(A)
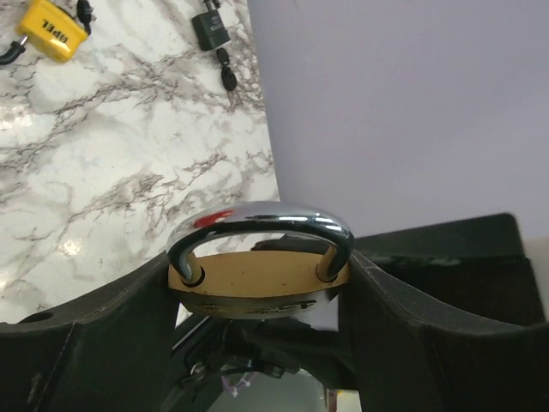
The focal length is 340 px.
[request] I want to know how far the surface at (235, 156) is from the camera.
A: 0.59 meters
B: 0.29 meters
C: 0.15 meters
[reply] A
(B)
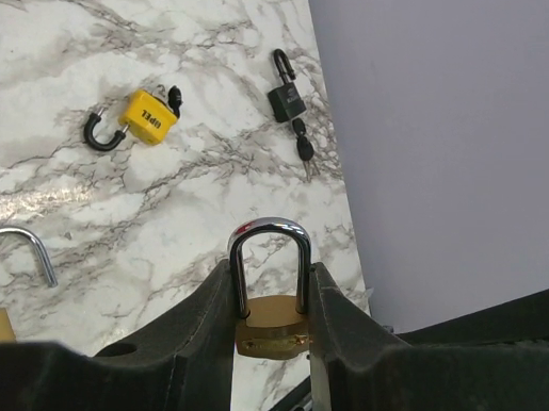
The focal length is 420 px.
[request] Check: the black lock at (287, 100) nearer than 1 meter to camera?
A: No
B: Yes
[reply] B
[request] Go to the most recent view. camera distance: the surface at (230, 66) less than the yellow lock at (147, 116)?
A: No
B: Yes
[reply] A
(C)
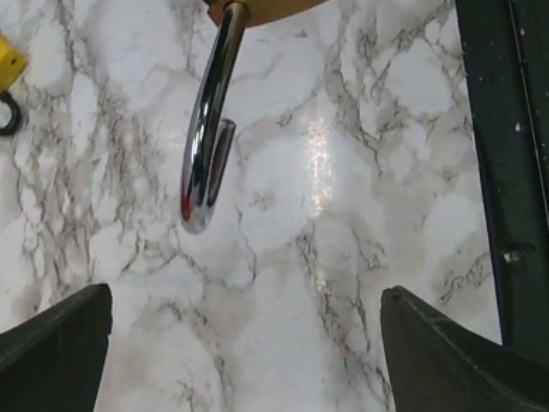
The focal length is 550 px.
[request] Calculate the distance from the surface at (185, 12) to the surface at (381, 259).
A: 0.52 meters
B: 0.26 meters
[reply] B
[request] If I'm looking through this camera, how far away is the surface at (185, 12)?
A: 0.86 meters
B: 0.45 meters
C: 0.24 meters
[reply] B
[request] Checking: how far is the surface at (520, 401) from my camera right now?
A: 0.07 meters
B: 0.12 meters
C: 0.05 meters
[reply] A
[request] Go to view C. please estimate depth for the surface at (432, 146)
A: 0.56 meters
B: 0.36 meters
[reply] B
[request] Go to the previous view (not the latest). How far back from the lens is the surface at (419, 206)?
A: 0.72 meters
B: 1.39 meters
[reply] A
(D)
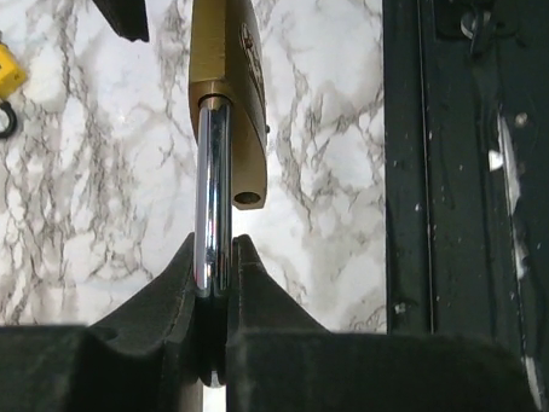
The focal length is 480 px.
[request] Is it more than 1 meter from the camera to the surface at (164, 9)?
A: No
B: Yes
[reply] A
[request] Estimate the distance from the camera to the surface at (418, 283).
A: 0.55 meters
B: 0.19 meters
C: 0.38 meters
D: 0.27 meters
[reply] C
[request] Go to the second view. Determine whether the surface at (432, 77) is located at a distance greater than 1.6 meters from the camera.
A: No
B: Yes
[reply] A
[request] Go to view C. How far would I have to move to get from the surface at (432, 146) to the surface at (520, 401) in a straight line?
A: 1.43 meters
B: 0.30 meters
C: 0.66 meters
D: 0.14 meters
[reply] B
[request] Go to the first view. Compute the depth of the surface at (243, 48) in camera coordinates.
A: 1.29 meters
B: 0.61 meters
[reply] B
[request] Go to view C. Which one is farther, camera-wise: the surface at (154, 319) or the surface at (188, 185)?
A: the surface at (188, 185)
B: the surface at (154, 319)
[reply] B
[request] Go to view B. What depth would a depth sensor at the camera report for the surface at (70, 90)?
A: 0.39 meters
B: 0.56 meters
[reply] A
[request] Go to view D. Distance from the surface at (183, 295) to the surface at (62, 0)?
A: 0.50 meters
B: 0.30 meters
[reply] A
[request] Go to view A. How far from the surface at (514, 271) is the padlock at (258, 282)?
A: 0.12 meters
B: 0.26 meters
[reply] A
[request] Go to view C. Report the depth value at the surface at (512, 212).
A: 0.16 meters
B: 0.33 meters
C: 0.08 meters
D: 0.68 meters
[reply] B
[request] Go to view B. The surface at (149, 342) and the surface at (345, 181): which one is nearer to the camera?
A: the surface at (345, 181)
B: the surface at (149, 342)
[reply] B
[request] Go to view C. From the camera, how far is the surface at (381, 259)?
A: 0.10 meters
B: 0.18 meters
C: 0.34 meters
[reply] C
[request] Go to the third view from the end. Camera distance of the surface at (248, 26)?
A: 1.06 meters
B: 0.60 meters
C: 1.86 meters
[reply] B
